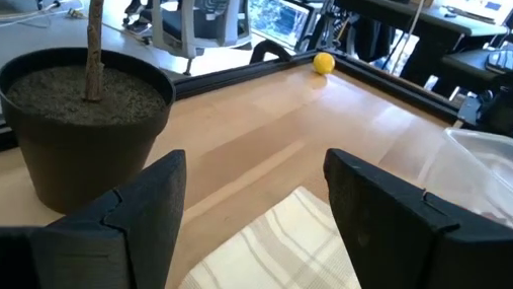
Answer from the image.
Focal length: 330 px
what's the side-to-side gap from the fingers to the potted plant located at (87, 113)
Tell me briefly. Answer: 9.7 cm to the left, more or less.
Is my end effector aligned on the plant pot located at (82, 158) inside 5 cm? Reply YES or NO. Answer: NO.
Could you estimate how far the plant pot located at (82, 158) is from the camera? Tell me briefly. Answer: 20.4 cm from the camera.
